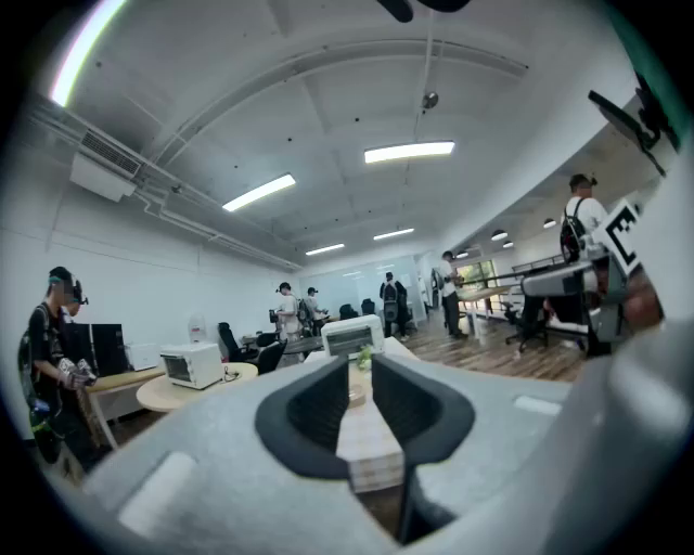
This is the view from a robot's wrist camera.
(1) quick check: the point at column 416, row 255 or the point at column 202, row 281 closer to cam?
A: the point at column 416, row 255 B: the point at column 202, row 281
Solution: B
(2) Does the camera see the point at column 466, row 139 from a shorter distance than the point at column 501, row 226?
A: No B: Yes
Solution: B
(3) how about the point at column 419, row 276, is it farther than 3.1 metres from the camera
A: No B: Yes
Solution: B
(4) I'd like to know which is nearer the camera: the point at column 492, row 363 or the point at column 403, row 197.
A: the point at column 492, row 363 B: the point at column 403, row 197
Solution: A
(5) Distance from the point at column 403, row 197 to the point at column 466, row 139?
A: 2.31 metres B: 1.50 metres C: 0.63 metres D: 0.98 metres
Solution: A
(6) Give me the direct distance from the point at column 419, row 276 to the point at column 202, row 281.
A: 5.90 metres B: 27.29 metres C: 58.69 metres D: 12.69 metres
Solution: A
